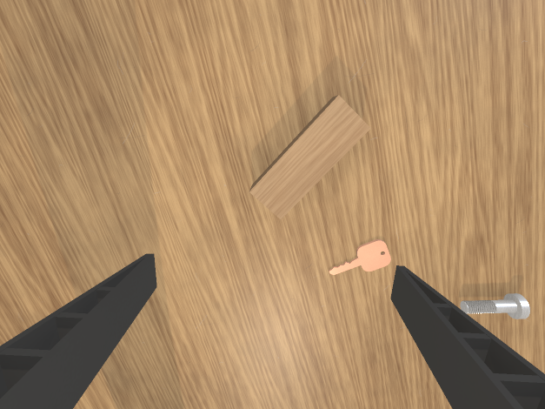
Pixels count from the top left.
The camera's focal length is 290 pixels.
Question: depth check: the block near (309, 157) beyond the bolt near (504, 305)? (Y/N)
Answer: N

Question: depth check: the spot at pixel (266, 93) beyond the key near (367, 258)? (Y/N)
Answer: N

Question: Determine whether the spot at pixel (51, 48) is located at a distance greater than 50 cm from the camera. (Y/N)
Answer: N

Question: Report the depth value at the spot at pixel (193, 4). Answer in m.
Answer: About 0.218 m.

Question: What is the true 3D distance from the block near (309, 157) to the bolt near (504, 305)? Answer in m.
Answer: It comes to 0.232 m.

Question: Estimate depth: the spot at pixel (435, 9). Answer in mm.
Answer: Estimated at 214 mm.

